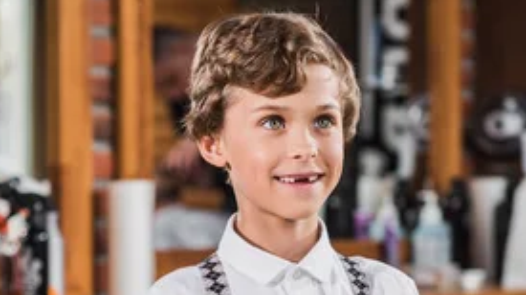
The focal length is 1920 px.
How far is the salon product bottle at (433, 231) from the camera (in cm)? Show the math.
Edges: (429, 188), (432, 286)
Real span ≈ 28.2 cm
Apparent span = √((432 - 429)² + (286 - 188)²) = 98 px
Distance = focal length × real span / apparent span = 1920 × 28.2 / 98 = 552.5 cm
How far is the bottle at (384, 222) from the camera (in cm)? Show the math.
Edges: (389, 187), (389, 264)
Real span ≈ 22.2 cm
Apparent span = 264 - 187 = 77 px
Distance = focal length × real span / apparent span = 1920 × 22.2 / 77 = 553.6 cm
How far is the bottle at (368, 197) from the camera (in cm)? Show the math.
Edges: (373, 147), (367, 237)
Real span ≈ 28.7 cm
Apparent span = √((373 - 367)² + (237 - 147)²) = 90 px
Distance = focal length × real span / apparent span = 1920 × 28.7 / 90 = 612.3 cm
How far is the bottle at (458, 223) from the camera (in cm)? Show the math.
Edges: (457, 179), (459, 267)
Real span ≈ 26.4 cm
Apparent span = √((459 - 457)² + (267 - 179)²) = 88 px
Distance = focal length × real span / apparent span = 1920 × 26.4 / 88 = 576.0 cm
